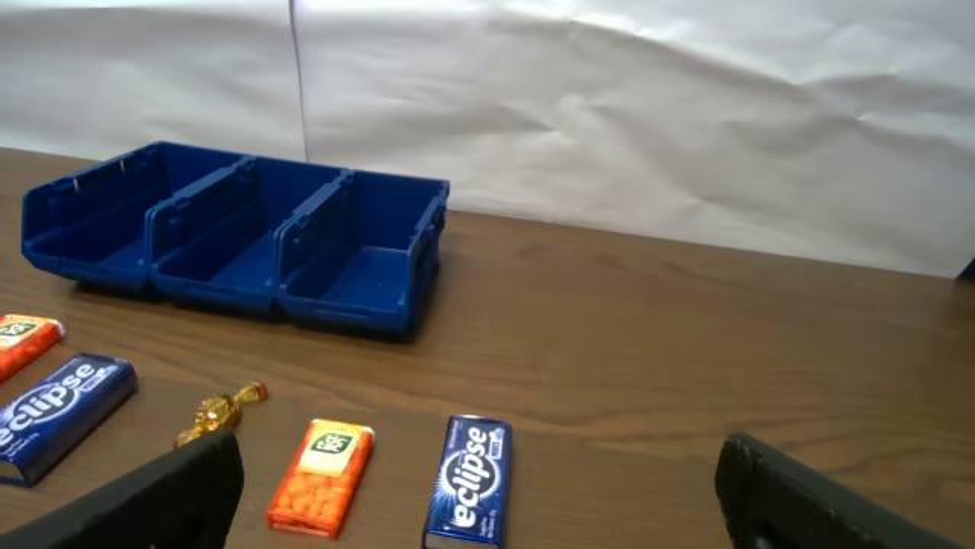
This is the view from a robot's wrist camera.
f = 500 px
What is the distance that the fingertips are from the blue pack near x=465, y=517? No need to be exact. About 0.16 m.
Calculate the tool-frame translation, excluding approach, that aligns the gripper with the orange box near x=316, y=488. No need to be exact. 0.09 m to the left, then 0.15 m down.
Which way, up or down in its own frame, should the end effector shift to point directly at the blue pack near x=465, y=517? Down.
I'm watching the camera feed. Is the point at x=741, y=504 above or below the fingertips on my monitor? Below.
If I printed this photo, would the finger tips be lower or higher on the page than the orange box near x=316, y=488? Higher.
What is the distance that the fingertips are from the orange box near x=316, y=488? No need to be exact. About 0.20 m.
